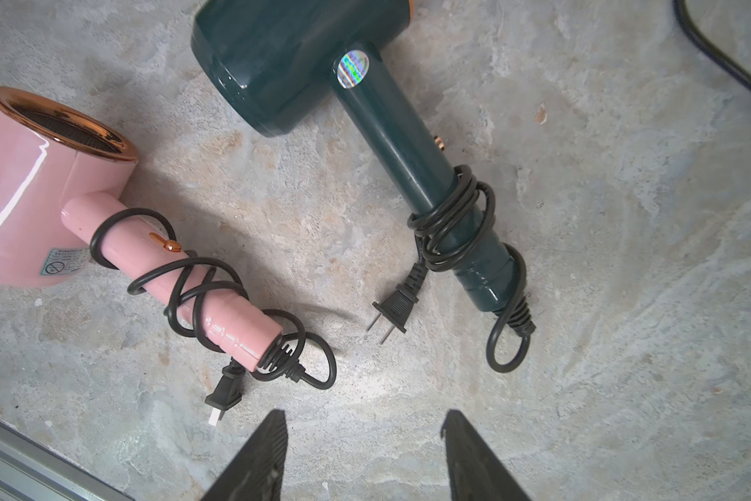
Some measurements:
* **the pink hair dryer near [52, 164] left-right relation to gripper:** left
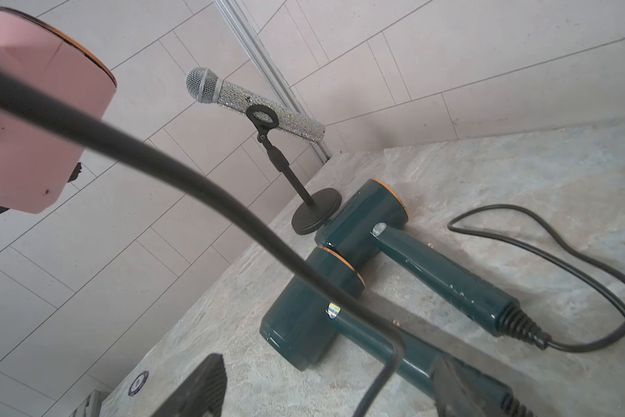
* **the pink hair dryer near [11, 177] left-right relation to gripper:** left
